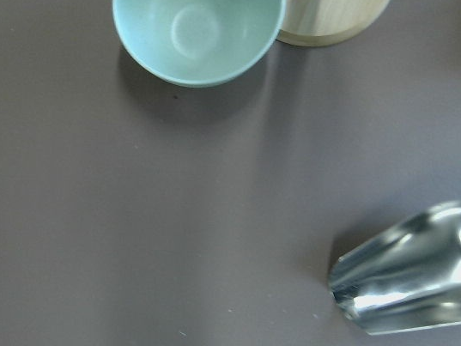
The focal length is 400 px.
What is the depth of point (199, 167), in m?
0.359
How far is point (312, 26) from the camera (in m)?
0.350
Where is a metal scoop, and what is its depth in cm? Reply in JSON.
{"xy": [408, 280], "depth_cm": 33.0}
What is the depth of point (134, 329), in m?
0.356
